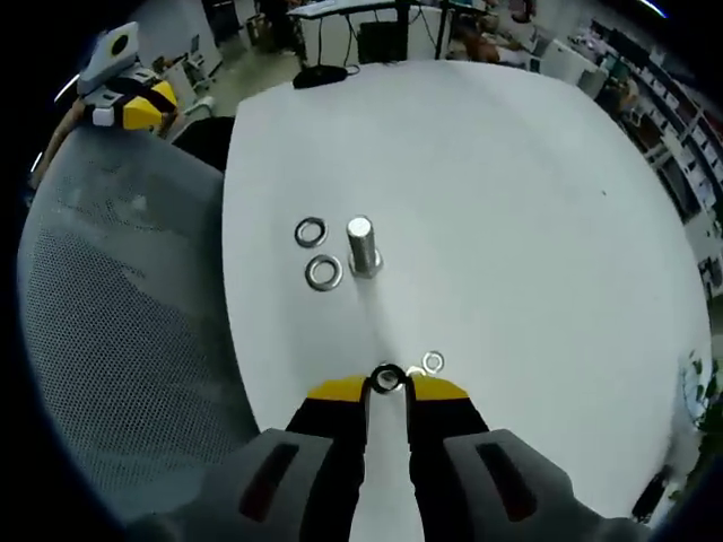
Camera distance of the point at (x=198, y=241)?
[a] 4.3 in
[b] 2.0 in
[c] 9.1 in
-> [c]
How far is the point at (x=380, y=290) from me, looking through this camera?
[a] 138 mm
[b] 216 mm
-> [b]
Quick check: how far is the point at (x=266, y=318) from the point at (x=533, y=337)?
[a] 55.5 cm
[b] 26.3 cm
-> [b]
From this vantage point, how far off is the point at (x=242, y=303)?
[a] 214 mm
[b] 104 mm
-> [a]
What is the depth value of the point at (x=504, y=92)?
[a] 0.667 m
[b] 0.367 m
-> [b]
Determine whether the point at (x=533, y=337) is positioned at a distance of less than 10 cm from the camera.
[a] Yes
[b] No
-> [b]
